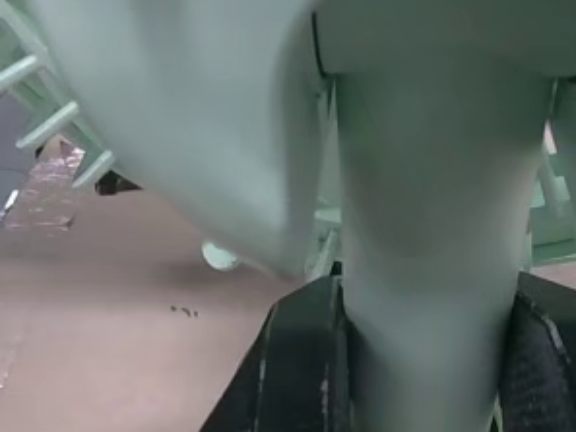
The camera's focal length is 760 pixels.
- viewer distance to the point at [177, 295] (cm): 26
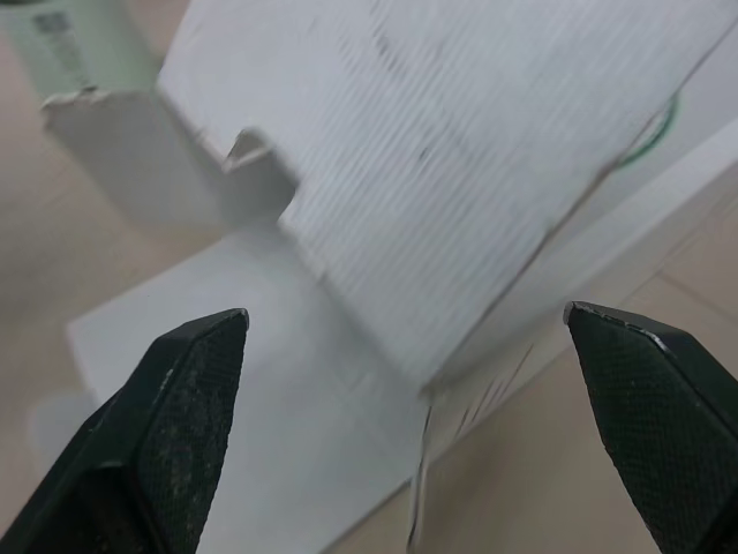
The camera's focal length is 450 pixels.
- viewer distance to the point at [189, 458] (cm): 7
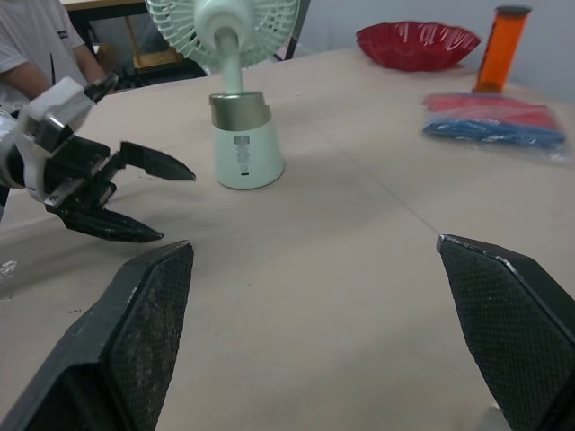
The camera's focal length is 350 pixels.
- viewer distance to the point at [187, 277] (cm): 9
